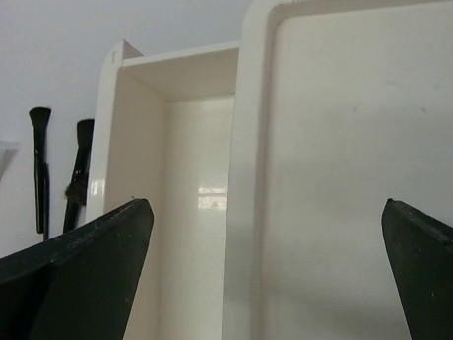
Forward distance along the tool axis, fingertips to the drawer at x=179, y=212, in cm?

7.2 cm

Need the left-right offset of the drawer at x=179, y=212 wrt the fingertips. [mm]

63 mm left

